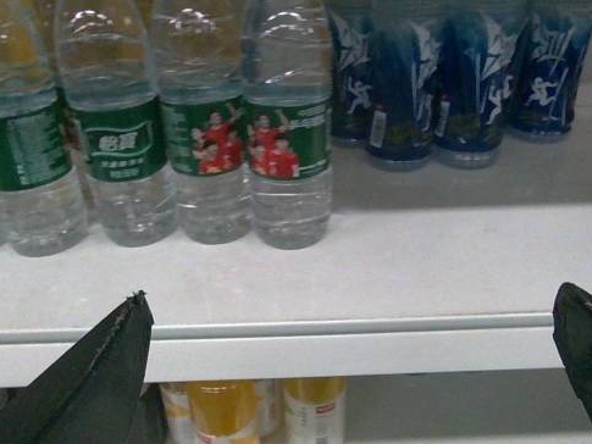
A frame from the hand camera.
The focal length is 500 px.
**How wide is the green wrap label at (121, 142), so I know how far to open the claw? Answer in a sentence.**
The estimated width of the green wrap label at (121, 142) is 53 mm.

